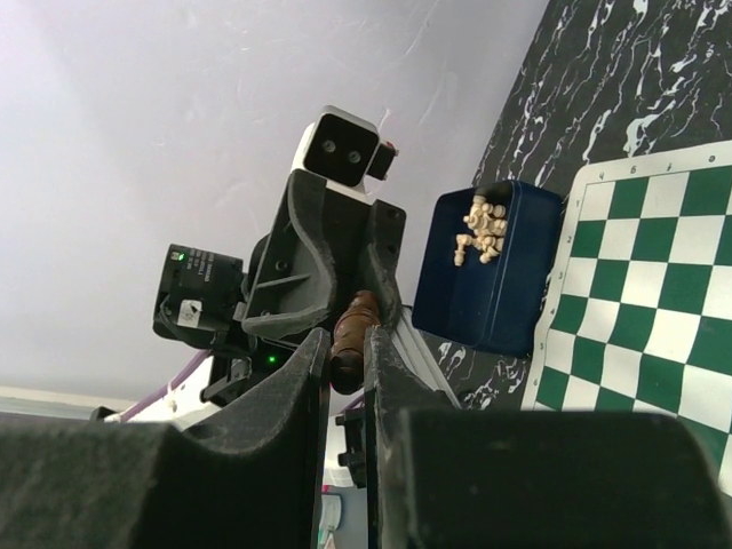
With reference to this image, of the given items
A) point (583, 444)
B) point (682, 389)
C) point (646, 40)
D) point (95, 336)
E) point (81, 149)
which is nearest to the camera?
point (583, 444)

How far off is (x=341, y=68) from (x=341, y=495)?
70.9cm

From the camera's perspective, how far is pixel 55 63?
59.4 centimetres

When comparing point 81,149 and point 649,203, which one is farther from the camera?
point 81,149

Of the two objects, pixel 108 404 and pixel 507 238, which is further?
pixel 108 404

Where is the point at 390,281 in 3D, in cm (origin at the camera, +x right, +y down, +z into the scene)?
(1.2, 0.4, 23.4)

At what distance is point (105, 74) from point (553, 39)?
54.7 cm

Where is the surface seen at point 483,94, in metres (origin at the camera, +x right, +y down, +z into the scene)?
(0.167, -0.257, 0.706)

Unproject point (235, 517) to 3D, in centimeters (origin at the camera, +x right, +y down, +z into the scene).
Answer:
(-1.4, 2.6, 5.3)

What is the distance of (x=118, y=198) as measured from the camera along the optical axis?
674 millimetres

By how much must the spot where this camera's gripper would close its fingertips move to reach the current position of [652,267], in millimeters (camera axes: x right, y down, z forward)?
(237, -25, 245)

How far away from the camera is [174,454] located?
0.040 metres

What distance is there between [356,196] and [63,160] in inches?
19.59

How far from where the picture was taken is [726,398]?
1.040 ft

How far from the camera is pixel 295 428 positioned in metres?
0.079

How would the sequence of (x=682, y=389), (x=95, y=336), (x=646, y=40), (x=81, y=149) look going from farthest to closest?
1. (x=95, y=336)
2. (x=81, y=149)
3. (x=646, y=40)
4. (x=682, y=389)

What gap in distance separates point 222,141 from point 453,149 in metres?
0.329

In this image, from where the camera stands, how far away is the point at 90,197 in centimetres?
66.6

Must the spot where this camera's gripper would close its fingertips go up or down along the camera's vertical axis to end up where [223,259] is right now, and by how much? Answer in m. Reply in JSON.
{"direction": "up", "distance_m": 0.030}

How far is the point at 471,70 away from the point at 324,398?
0.668 m

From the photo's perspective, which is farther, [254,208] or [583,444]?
[254,208]

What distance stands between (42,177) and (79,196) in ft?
0.153

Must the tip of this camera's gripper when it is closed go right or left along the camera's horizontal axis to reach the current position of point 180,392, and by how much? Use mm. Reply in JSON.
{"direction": "left", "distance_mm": 158}

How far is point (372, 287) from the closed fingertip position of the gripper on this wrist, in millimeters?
94

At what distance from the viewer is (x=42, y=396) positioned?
77.2 centimetres

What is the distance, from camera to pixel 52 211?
66.4 centimetres

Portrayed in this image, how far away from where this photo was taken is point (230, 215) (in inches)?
28.13
